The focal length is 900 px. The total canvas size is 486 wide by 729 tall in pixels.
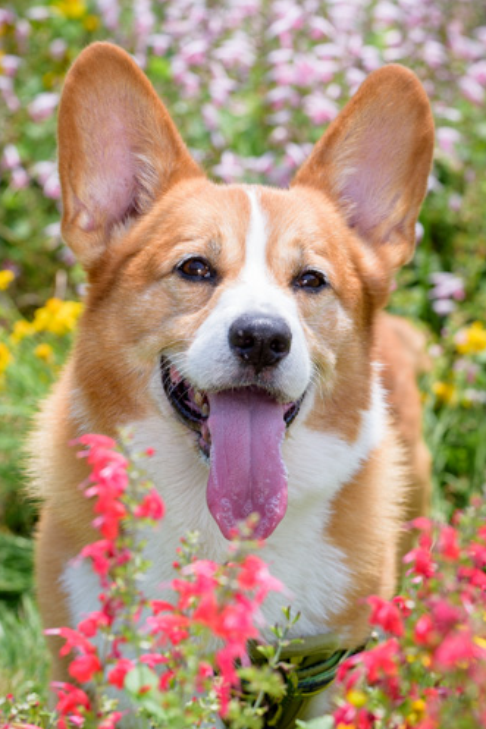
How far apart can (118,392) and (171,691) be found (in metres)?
0.97

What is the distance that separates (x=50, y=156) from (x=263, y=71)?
1126 mm

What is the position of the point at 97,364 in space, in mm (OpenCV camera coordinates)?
(-376, 0, 2340)

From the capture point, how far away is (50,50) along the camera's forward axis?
186 inches

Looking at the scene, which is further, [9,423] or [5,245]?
[5,245]

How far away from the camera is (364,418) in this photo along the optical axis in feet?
8.00

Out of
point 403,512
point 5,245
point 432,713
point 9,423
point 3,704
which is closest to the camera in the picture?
point 432,713

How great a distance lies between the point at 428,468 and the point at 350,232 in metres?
1.00

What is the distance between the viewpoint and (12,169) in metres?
4.39

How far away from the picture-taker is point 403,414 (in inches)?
121

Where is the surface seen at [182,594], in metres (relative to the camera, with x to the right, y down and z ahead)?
(-0.10, 0.36, 1.42)

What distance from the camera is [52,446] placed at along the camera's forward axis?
2.49 m

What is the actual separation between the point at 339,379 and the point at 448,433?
4.94 feet

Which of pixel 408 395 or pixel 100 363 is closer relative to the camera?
pixel 100 363

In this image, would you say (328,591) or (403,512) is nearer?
(328,591)

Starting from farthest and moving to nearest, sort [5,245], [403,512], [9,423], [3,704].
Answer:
[5,245]
[9,423]
[403,512]
[3,704]

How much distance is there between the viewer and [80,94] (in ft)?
7.95

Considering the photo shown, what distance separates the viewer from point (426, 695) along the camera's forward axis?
1.45 meters

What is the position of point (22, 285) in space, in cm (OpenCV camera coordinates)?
(-108, -39, 445)

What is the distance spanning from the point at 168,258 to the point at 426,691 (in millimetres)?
1332

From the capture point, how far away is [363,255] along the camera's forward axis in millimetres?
2678

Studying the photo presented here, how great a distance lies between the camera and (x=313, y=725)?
4.86 ft

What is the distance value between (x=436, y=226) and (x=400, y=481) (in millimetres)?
1954
